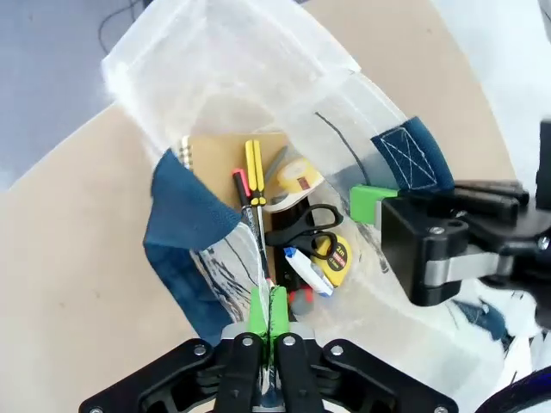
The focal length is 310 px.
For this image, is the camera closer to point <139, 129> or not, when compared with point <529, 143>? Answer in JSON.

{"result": true}

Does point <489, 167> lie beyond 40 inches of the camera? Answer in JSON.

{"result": false}

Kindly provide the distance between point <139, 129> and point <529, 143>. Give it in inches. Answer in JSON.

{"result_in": 33.8}

